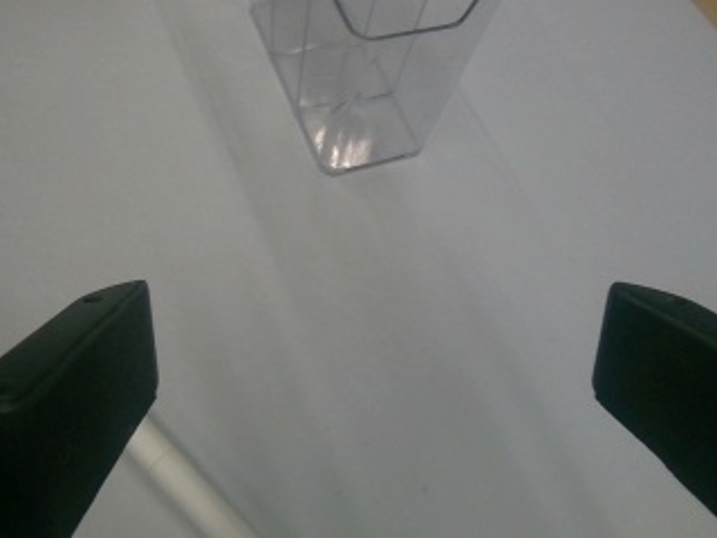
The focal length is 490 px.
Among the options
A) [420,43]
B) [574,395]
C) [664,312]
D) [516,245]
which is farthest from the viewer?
[516,245]

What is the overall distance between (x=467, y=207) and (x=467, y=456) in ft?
0.409

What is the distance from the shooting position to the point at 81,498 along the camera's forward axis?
0.064m

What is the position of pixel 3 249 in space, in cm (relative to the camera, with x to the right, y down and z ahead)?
(-15.4, -0.8, 19.8)

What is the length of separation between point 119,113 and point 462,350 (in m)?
0.207

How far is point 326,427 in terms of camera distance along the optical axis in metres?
0.203

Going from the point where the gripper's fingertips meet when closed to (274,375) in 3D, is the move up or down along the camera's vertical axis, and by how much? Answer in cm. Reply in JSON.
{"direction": "down", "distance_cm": 3.9}

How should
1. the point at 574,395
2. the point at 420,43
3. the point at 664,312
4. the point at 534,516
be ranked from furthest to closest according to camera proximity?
the point at 574,395 → the point at 534,516 → the point at 420,43 → the point at 664,312

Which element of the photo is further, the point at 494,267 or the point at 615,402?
the point at 494,267

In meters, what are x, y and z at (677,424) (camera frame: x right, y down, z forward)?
(0.048, 0.024, 0.078)

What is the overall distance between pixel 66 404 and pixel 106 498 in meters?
0.138

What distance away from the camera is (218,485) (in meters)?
0.184

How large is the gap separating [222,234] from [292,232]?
0.033m

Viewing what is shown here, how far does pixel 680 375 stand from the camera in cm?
7.6

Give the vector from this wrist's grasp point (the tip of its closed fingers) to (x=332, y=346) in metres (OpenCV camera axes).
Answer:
(-0.012, 0.028, 0.104)

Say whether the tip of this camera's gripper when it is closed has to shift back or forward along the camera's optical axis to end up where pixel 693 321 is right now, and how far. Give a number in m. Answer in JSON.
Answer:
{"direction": "back", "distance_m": 0.036}

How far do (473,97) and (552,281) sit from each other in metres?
0.120

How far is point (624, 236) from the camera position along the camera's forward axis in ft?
0.922

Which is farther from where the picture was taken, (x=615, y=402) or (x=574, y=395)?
(x=574, y=395)

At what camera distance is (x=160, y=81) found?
252 millimetres

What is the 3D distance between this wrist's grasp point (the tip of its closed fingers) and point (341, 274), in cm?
11.9

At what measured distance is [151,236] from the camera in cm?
21.7

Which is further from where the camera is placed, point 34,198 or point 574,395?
point 574,395

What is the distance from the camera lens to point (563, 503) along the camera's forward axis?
21.4 cm

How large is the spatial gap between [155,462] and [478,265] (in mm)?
172

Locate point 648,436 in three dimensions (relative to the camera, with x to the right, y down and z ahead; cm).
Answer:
(4.7, 2.7, 8.3)

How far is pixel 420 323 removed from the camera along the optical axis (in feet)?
0.759
